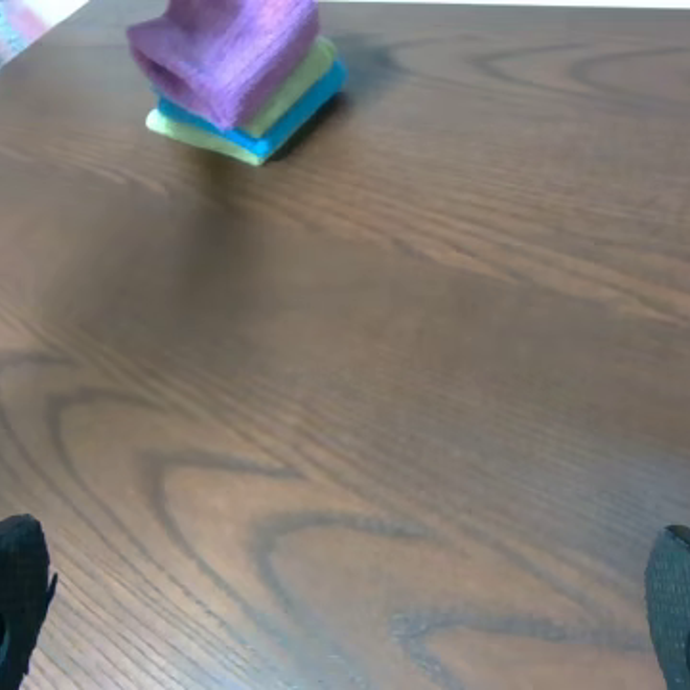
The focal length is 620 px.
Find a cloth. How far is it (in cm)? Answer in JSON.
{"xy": [219, 50], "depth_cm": 50.5}
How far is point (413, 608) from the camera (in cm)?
31.1
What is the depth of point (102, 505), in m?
0.40
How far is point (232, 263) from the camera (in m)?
0.50
